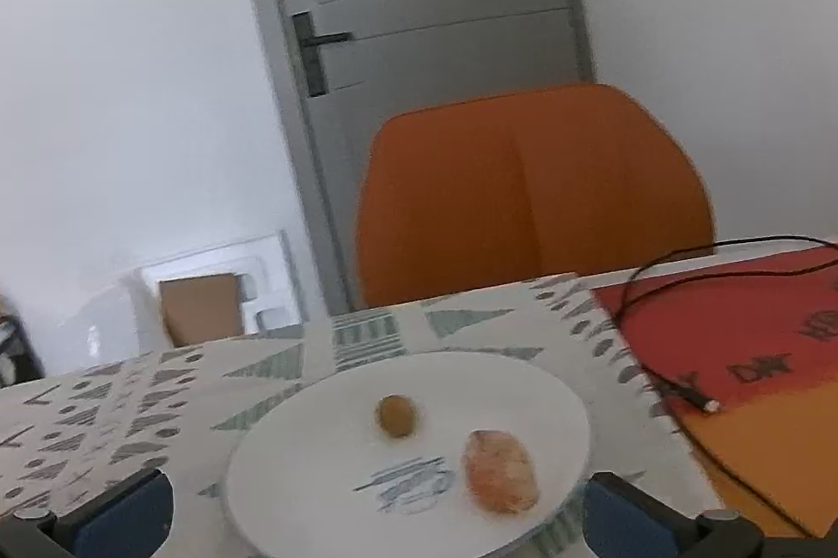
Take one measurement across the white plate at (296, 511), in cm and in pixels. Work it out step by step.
Actual size ~ 19.9 cm
Edge pixels: (227, 513), (590, 429)
Size in pixels = sqrt((590 - 227)**2 + (513 - 429)**2) = 373 px
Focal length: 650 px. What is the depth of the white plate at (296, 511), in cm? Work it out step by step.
Distance from the camera = focal length * actual size / size in pixels = 650 * 19.9 / 373 = 34.7 cm
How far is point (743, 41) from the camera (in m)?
0.912
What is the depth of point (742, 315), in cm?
47.6
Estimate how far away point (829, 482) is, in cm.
28.5
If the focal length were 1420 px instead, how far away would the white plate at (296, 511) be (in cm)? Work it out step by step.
Distance from the camera = focal length * actual size / size in pixels = 1420 * 19.9 / 373 = 75.8 cm
